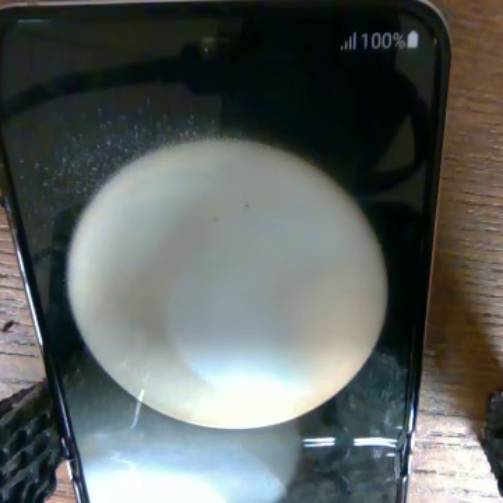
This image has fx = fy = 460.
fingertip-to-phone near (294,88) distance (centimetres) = 6
